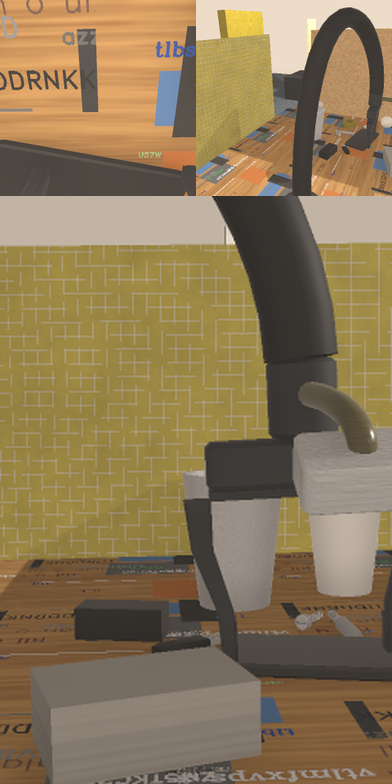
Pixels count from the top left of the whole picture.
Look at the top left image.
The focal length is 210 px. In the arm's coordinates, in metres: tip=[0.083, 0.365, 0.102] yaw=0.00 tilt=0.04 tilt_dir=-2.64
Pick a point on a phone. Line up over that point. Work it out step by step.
Phone: at (77, 173)
Where the gripper would land: (114, 156)
Offset right in the image ≈ -0.027 m
Offset up in the image ≈ -0.009 m
Image right, in the arm's axes = (cos(yaw), sin(yaw)) = (cos(0.00), sin(0.00)) = (1.000, 0.000)
Image up, in the arm's axes = (-sin(yaw), cos(yaw)) = (0.000, 1.000)
Move = offset right * image right + offset up * image up = -0.027 * (1.000, 0.000) + (-0.009) * (0.000, 1.000) = (-0.027, -0.009) m
Target = tip + move = (0.083, 0.365) + (-0.027, -0.009) = (0.056, 0.356) m
Length of the move = sqrt((-0.027)^2 + (-0.009)^2) = 0.028 m
Lined up already (within 0.02 m)? 0.028 >= 0.02, so no
